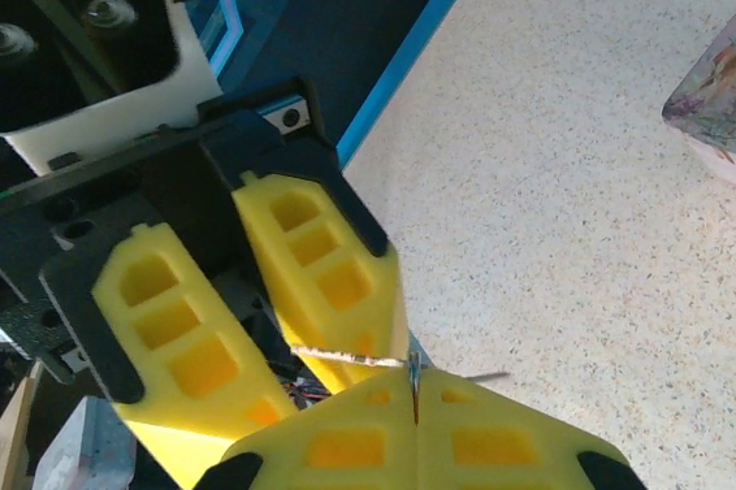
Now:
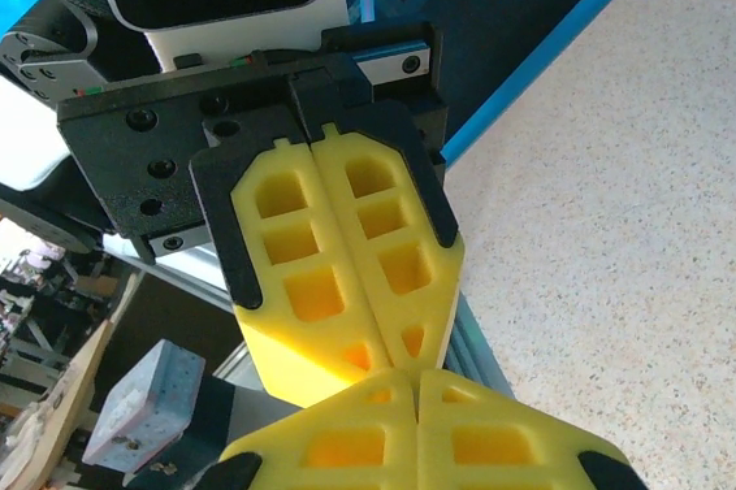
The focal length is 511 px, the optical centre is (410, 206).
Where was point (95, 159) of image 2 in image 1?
moved
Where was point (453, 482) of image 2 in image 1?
on the gripper
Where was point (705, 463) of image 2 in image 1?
[617, 413]
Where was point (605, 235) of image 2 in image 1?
[503, 210]
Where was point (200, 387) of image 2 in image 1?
hidden
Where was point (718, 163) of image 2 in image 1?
[591, 125]
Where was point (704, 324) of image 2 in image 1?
[600, 283]
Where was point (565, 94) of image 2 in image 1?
[446, 71]
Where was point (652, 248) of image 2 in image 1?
[546, 217]
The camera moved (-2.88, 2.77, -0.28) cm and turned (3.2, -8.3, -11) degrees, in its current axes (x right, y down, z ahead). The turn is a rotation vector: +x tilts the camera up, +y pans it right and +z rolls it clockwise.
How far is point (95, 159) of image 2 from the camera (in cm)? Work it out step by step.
Match in image 1: it moved, so can't triangulate
Estimated depth ≈ 11.9 cm
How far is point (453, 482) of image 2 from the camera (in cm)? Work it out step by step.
Match in image 1: it moves with the camera, so can't triangulate
Estimated depth ≈ 5.8 cm
